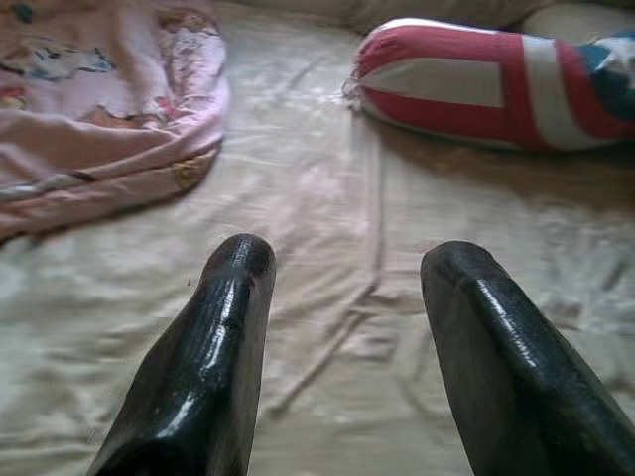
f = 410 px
Tell me how far into the scene the spot at pixel (83, 436) sits, measured from the camera. Give it in inches. A rough figure will do. Tell me briefly.
Answer: Somewhere near 14 inches.
In terms of depth, which comes first from the camera: the spot at pixel (337, 228) or the spot at pixel (475, 38)? Tell me briefly.
Answer: The spot at pixel (337, 228) is in front.
What is the distance between the spot at pixel (337, 228) and the spot at pixel (475, 38), measured point to point, in inches? A rough figure will do. Tell me briefly.
Answer: The distance is about 18 inches.
Estimate how far the spot at pixel (35, 278) lies from the spot at pixel (342, 300) in the physical scene. Give it in inches. A rough figure will do. Tell me briefly.
Answer: Somewhere around 14 inches.
I'm checking: the spot at pixel (35, 278) further than 40 inches from the camera?
Answer: no
